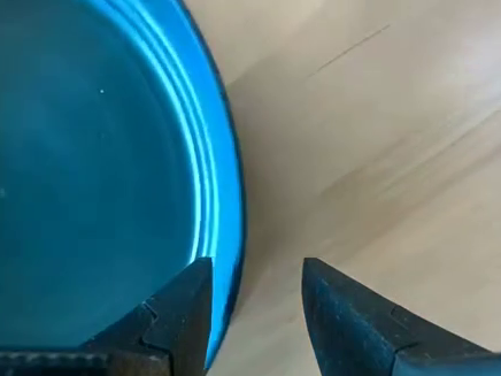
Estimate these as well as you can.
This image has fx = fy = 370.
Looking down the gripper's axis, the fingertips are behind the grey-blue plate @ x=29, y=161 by 1.5 in.
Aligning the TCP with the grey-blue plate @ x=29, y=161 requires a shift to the left.
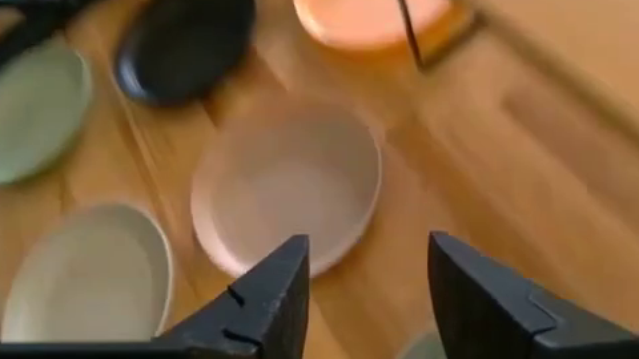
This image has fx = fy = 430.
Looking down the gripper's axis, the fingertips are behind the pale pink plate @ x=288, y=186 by 11.3 in.
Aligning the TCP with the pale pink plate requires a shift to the left.
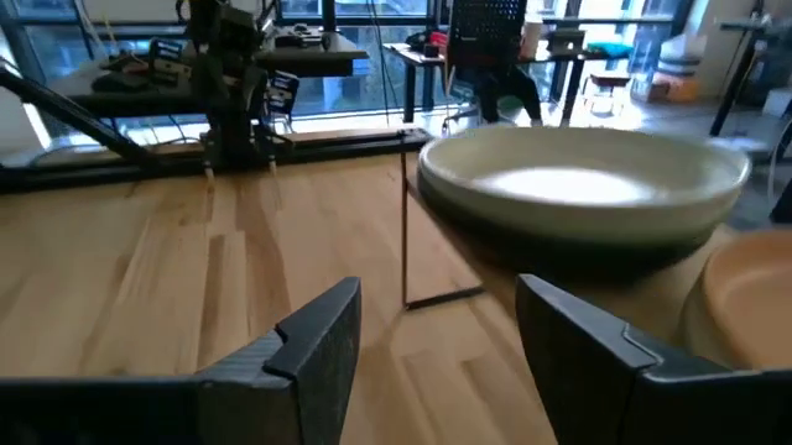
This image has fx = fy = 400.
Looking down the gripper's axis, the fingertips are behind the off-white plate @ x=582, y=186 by 7.9 in.
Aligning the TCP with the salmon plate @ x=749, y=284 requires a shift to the right.
